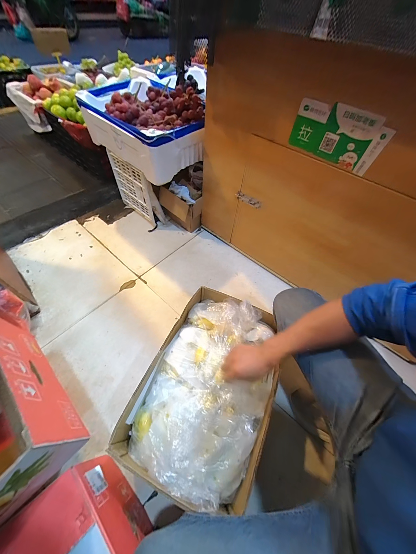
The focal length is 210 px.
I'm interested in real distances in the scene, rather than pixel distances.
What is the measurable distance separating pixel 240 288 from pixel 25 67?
7.890 feet

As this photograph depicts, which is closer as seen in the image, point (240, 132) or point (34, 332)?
point (240, 132)

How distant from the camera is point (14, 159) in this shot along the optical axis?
3.928 ft

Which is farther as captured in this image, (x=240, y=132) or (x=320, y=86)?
(x=240, y=132)

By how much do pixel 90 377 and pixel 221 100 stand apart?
95.0 centimetres

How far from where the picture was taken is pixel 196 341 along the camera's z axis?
0.595 metres

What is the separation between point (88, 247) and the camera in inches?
39.23

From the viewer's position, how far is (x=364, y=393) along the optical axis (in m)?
0.415

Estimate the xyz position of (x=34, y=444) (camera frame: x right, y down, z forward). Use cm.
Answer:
(-24.2, 23.5, 29.1)

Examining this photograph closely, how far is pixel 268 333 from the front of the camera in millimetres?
605

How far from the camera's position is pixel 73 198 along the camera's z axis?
1082 mm

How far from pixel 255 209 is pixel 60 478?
0.919 m

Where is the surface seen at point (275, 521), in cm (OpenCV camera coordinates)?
(11.5, 42.1, 35.7)

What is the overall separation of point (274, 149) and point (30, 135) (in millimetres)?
1626

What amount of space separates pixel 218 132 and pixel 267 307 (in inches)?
26.44

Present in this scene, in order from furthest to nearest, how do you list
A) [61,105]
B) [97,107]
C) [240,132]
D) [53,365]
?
[61,105] → [97,107] → [53,365] → [240,132]

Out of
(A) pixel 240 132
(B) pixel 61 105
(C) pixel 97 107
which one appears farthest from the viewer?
(B) pixel 61 105

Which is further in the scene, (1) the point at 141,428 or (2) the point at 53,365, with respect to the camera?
(2) the point at 53,365

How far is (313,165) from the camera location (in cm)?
57.6

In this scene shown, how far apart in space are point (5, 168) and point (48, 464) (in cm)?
148.8

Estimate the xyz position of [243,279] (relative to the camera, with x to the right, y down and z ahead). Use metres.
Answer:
(0.163, 0.013, 0.951)

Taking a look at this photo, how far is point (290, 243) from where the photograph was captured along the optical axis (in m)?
0.802

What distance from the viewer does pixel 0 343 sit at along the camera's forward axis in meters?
0.383
